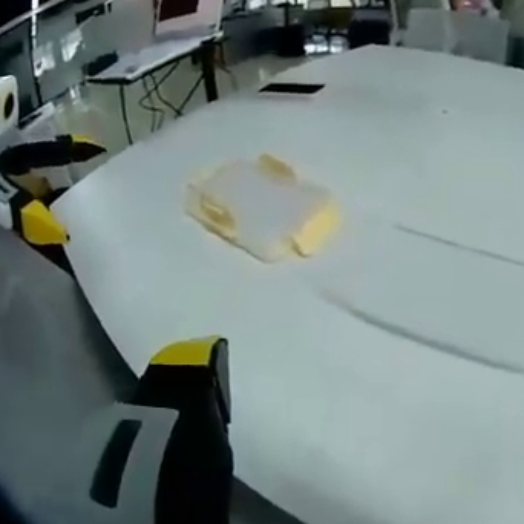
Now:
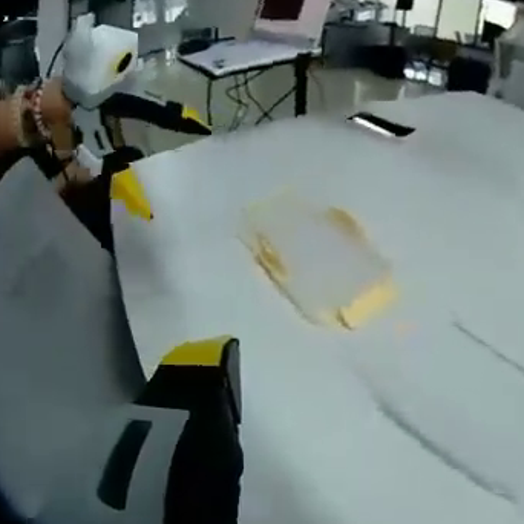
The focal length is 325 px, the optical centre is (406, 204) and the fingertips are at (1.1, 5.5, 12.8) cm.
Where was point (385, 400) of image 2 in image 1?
[354, 308]
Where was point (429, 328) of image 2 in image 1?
[380, 237]
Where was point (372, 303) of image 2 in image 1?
[321, 229]
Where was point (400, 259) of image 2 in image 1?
[337, 186]
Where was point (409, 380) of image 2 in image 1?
[373, 284]
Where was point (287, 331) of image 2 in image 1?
[248, 277]
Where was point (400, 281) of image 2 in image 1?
[342, 204]
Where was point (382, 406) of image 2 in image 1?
[352, 313]
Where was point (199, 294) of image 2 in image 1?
[158, 276]
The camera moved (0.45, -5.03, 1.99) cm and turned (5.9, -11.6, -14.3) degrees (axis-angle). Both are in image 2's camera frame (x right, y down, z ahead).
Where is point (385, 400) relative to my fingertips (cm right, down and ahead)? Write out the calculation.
Match in image 1: (354, 308)
Lens distortion: too large to triangulate
Estimated depth ≈ 21.7 cm
Right of the camera ≈ -1.7 cm
Down from the camera ≈ 15.1 cm
From the fingertips = (right, down, depth) − fingertips = (-1.7, 15.1, 21.7) − (1.1, 5.5, 12.8) = (-2.8, 9.6, 8.9) cm
Would closing now pinch that exact spot? no
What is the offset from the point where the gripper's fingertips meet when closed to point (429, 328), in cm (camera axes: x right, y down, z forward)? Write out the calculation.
Match in image 1: (380, 237)
Lens distortion: too large to triangulate
Estimated depth ≈ 28.4 cm
Right of the camera ≈ 2.1 cm
Down from the camera ≈ 11.5 cm
From the fingertips = (right, down, depth) − fingertips = (2.1, 11.5, 28.4) − (1.1, 5.5, 12.8) = (1.0, 6.0, 15.6) cm
Would closing now pinch that exact spot? no
